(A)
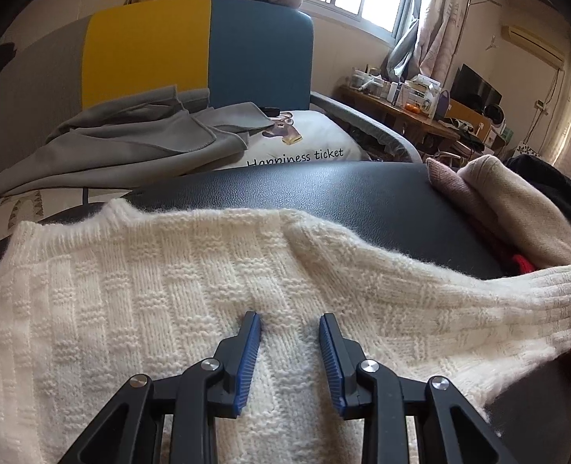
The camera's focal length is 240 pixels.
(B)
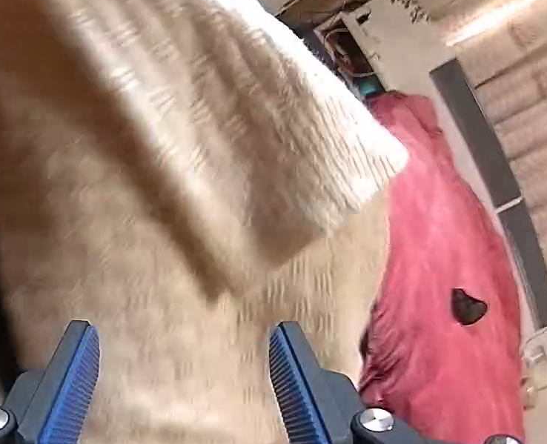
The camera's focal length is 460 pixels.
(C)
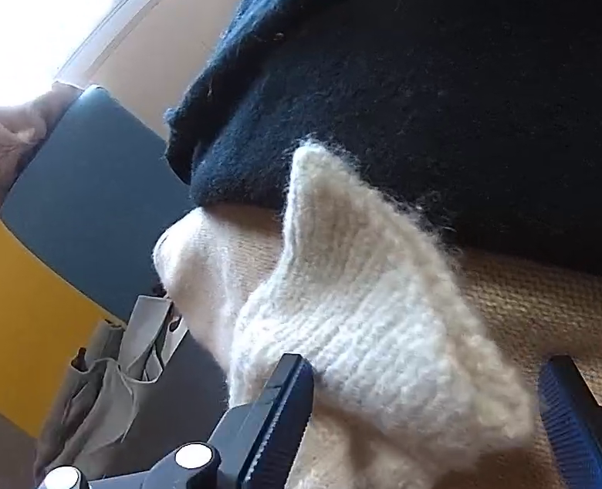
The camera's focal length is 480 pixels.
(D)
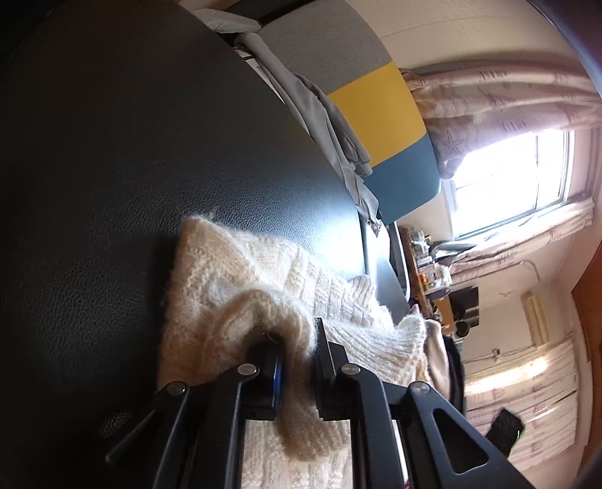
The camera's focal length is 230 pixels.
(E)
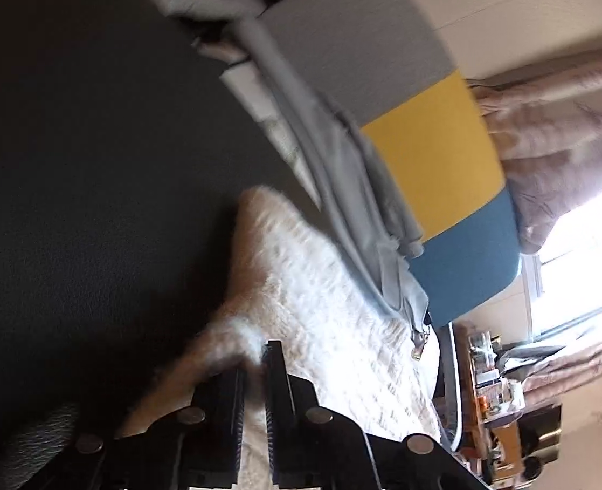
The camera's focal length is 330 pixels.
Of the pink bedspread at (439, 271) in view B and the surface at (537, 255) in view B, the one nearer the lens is the pink bedspread at (439, 271) in view B.
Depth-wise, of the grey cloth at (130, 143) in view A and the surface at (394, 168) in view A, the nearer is the surface at (394, 168) in view A.
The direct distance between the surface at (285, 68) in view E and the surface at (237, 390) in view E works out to 671 mm.
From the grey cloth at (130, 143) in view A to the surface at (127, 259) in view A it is 411 mm.
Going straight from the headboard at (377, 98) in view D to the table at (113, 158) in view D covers 950 mm.
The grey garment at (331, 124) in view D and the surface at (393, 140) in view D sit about 341 mm from each other.
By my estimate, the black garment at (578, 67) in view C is 96 mm from the camera.
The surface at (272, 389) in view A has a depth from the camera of 89 mm.
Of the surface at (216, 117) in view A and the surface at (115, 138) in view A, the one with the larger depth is the surface at (216, 117) in view A.
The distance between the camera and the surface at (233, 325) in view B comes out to 290 mm.
